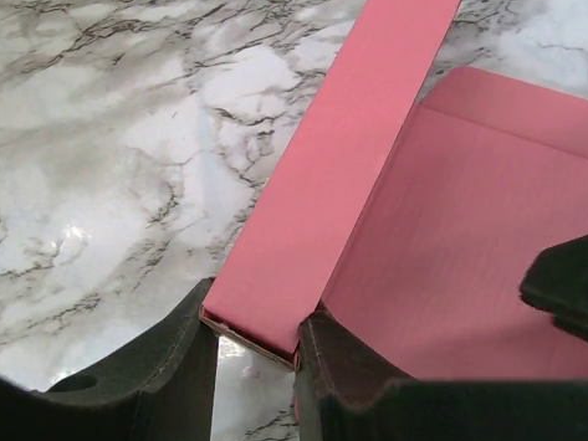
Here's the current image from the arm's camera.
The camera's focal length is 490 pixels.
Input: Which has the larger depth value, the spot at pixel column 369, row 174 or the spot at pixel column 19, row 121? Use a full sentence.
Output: Of the spot at pixel column 369, row 174 and the spot at pixel column 19, row 121, the one farther from the camera is the spot at pixel column 19, row 121.
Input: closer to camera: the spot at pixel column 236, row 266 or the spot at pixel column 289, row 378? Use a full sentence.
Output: Between the spot at pixel column 236, row 266 and the spot at pixel column 289, row 378, the one closer to the camera is the spot at pixel column 236, row 266.
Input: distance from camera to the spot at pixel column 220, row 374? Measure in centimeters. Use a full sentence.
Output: The distance between the lens and the spot at pixel column 220, row 374 is 18 cm.
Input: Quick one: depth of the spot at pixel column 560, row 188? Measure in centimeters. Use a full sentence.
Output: The camera depth at the spot at pixel column 560, row 188 is 19 cm.
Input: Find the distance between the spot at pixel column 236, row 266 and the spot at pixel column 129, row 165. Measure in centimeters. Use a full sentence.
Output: A string stretched from the spot at pixel column 236, row 266 to the spot at pixel column 129, row 165 would measure 12 cm.
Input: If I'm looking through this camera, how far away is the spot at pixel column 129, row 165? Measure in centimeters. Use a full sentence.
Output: The estimated depth of the spot at pixel column 129, row 165 from the camera is 21 cm.
